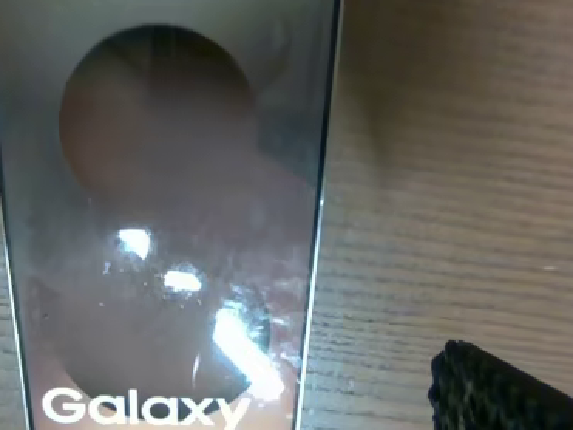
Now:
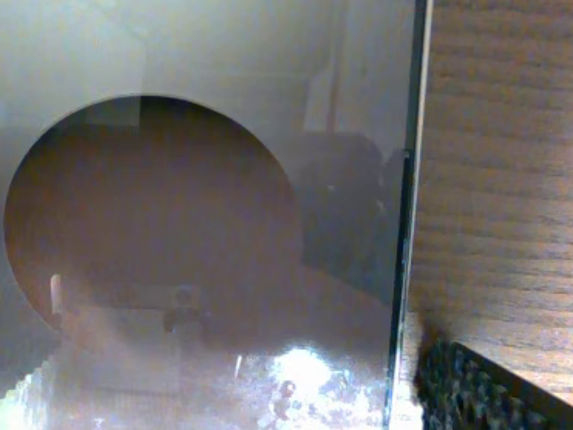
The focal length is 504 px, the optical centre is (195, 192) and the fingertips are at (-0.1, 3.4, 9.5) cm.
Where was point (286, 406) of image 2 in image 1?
[241, 259]
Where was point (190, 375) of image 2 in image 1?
[176, 232]
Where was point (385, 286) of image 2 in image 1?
[312, 174]
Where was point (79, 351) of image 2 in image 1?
[99, 204]
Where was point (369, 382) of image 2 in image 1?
[300, 244]
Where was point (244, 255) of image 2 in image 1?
[221, 147]
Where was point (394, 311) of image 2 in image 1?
[317, 192]
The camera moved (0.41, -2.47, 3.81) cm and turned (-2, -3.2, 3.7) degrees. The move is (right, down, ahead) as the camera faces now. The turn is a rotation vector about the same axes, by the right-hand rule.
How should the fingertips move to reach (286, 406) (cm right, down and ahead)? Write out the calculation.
Same point in image 1: (241, 259)
Lens distortion: small
With the camera's turn undone = (241, 259) rotated by (2, 3.2, -3.7) degrees = (273, 238)
Disparity in y = 238 − 406 = -168 px
Pixels from centre = 238 − 192 = 46 px
Depth = (focal length × move down − pixels from centre × move ahead) / disparity = (504 × (-2.47) − 46 × 3.81) / (-168) = (-1244.88 − 175.26) / (-168) = -1420.14 / (-168) = 8.5 cm
Right of the camera = (x − centre x) × depth / focal length = (286 − 195) × 8.5 / 504 = 1.5 cm
Down from the camera = (y − centre y) × depth / focal length = (406 − 192) × 8.5 / 504 = 3.6 cm
From the fingertips = (right, down, depth) − fingertips = (1.5, 3.6, 8.5) − (-0.1, 3.4, 9.5) = (1.6, 0.2, -1.0) cm
If I closed now, would that point be between the fingertips? yes
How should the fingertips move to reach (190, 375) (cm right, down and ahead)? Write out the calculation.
Same point in image 1: (176, 232)
Lens distortion: small
With the camera's turn undone = (176, 232) rotated by (2, 3.2, -3.7) degrees = (206, 215)
Disparity in y = 215 − 375 = -160 px
Pixels from centre = 215 − 192 = 23 px
Depth = (focal length × move down − pixels from centre × move ahead) / disparity = (504 × (-2.47) − 23 × 3.81) / (-160) = (-1244.88 − 87.63) / (-160) = -1332.51 / (-160) = 8.3 cm
Right of the camera = (x − centre x) × depth / focal length = (190 − 195) × 8.3 / 504 = -0.1 cm
Down from the camera = (y − centre y) × depth / focal length = (375 − 192) × 8.3 / 504 = 3.0 cm
From the fingertips = (right, down, depth) − fingertips = (-0.1, 3.0, 8.3) − (-0.1, 3.4, 9.5) = (0.0, -0.4, -1.2) cm
If I closed now, would that point be between the fingertips? yes
